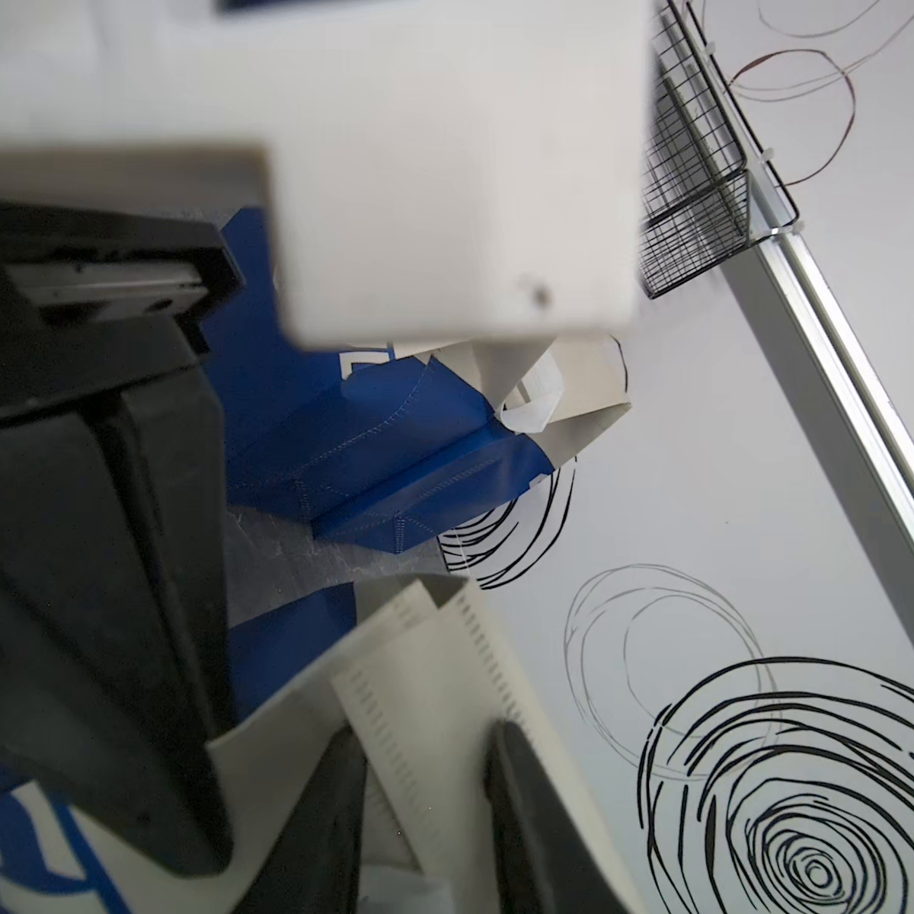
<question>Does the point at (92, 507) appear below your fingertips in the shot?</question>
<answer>no</answer>
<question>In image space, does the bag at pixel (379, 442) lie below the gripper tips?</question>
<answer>no</answer>
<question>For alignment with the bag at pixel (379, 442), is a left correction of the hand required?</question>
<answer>yes</answer>
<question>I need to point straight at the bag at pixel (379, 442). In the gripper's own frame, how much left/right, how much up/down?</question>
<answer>3.4 cm to the left and 5.2 cm down</answer>
